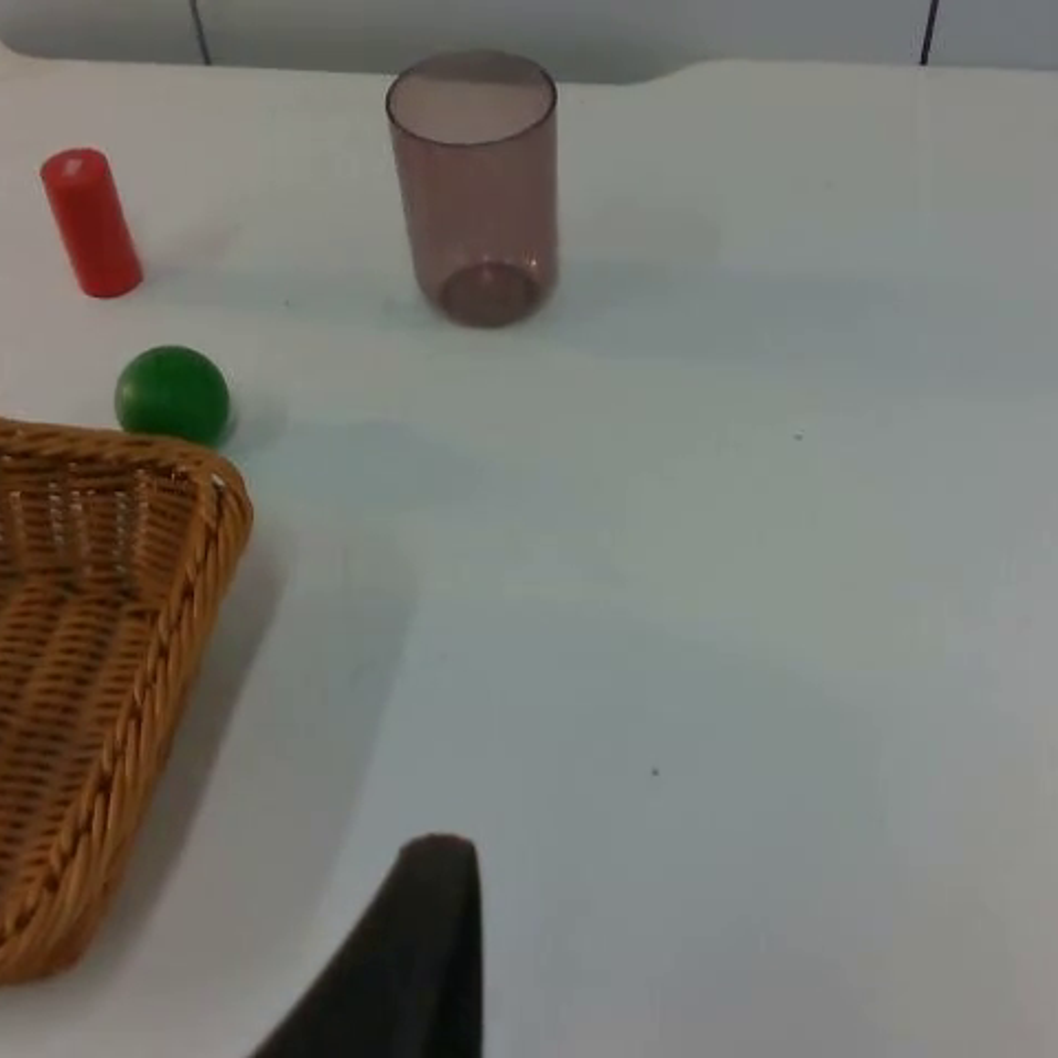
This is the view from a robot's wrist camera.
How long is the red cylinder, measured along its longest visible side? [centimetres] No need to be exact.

close to 7 centimetres

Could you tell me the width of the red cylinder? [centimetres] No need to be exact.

Just about 3 centimetres.

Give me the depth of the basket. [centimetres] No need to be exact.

I'd estimate 49 centimetres.

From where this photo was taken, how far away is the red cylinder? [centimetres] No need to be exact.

Looks like 59 centimetres.

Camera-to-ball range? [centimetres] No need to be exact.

53 centimetres or so.

